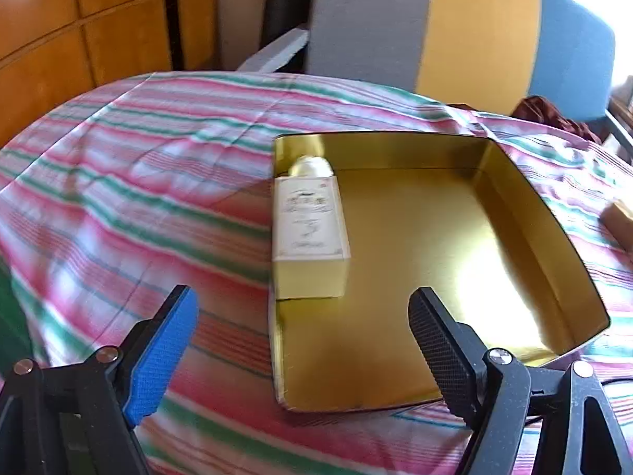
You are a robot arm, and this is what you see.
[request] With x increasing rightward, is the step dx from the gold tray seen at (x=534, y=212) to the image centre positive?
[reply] no
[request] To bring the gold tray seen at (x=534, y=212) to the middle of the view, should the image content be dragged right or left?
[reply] left
